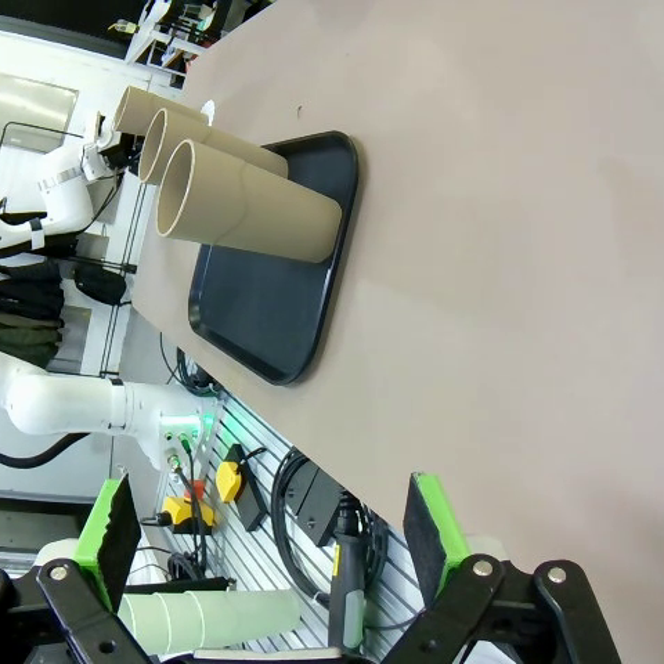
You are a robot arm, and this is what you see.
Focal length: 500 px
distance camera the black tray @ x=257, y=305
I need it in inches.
It's roughly 23.2 in from the lens.

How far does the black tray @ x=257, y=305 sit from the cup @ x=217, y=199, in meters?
About 0.216 m.

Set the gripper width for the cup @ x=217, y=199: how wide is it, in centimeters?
It measures about 7.3 cm.

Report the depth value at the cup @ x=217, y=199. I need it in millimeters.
Roughly 388 mm.

